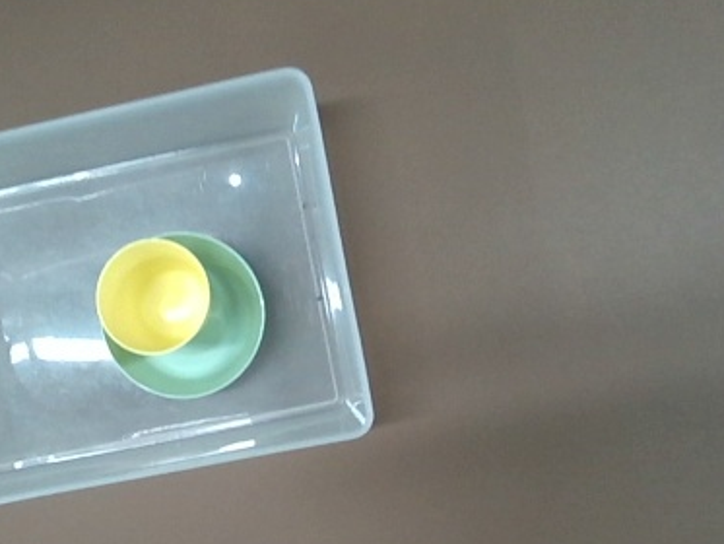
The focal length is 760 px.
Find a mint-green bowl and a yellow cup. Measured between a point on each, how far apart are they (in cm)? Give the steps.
Mint-green bowl: at (218, 354), depth: about 54.4 cm
Yellow cup: at (154, 282), depth: about 51.7 cm
Difference in the image plane: about 6.4 cm
Depth difference = 54.4 - 51.7 = 2.7 cm
Total distance = sqrt(difference in the image plane^2 + depth difference^2) = sqrt(6.4^2 + 2.7^2) = 6.9 cm
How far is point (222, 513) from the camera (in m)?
0.59
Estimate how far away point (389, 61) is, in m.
0.57
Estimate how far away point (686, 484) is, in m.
0.58
